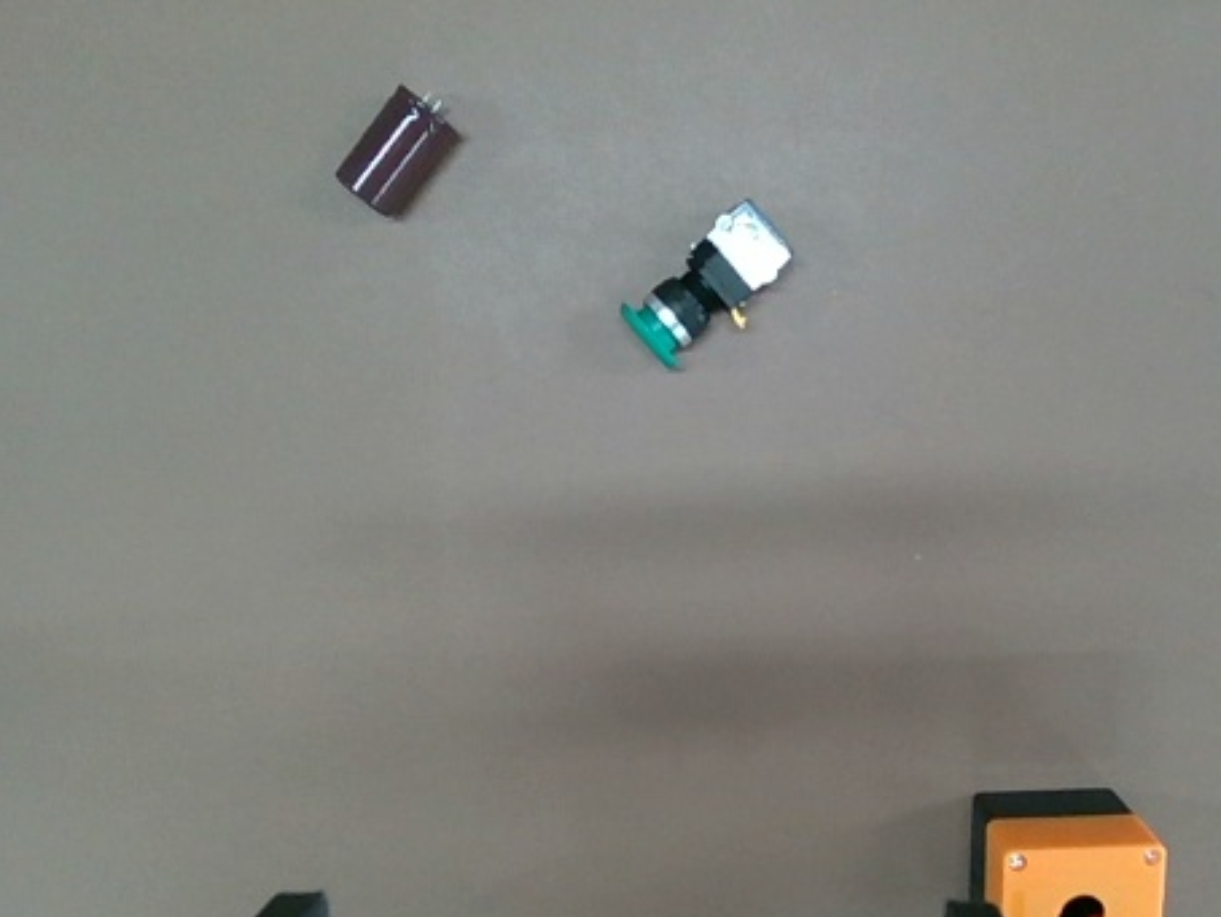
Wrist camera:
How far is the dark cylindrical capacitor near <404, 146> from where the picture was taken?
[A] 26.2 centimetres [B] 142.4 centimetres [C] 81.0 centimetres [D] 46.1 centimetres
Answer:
[D] 46.1 centimetres
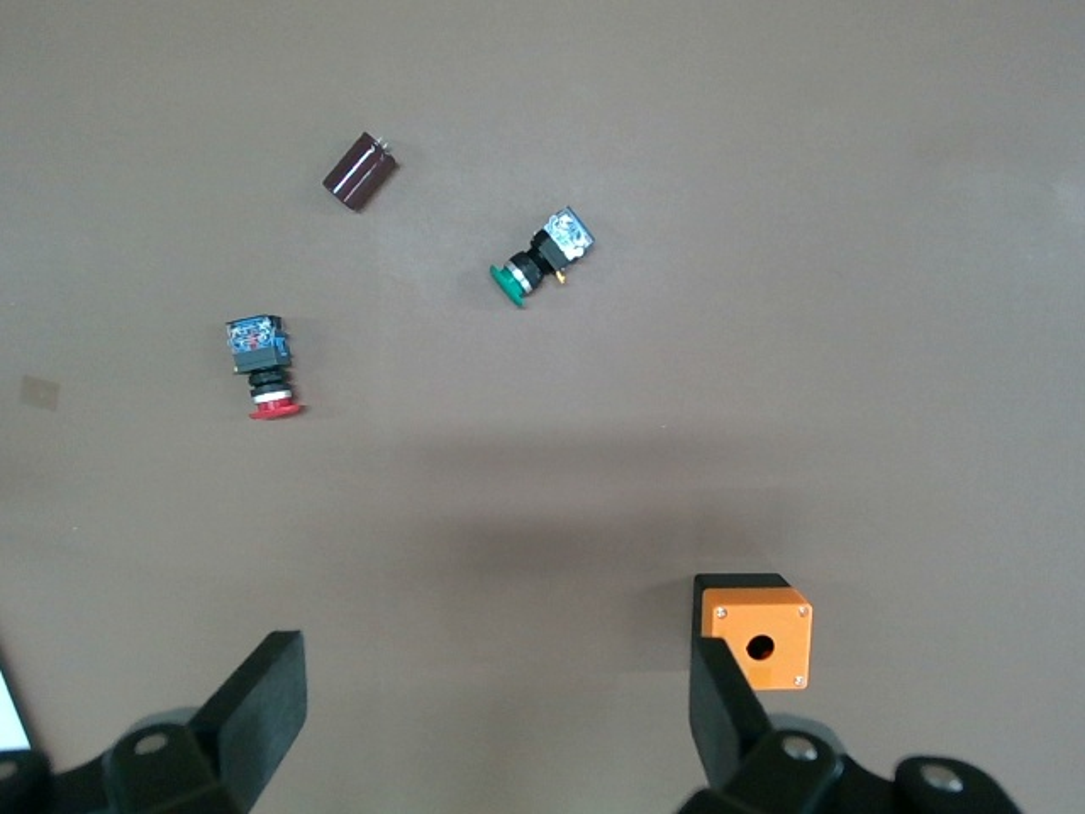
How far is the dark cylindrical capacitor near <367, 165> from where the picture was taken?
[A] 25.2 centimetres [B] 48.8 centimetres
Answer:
[B] 48.8 centimetres
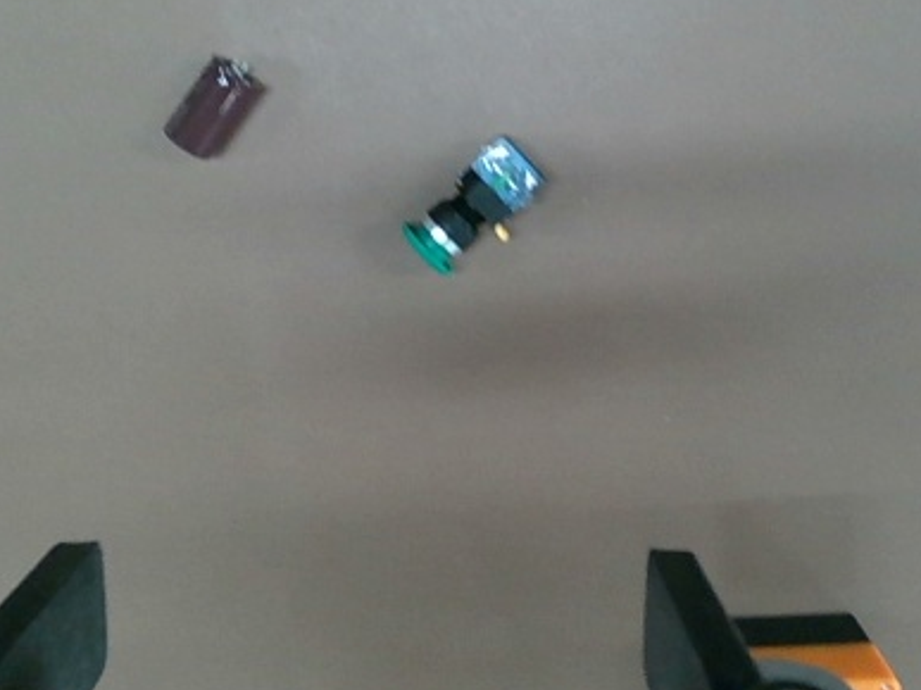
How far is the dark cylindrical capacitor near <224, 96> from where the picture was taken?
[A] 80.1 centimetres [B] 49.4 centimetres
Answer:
[B] 49.4 centimetres
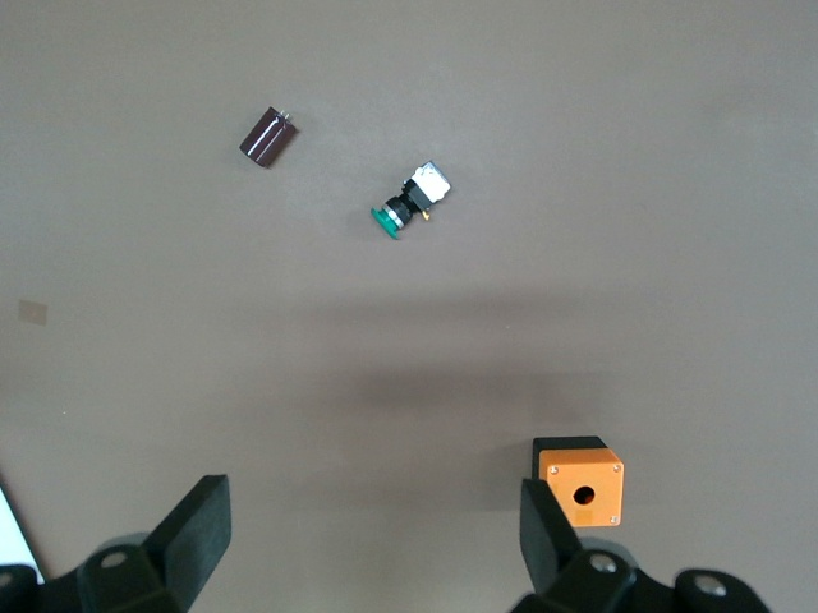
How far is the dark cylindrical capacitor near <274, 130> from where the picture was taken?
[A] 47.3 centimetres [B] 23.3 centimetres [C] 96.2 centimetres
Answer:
[A] 47.3 centimetres
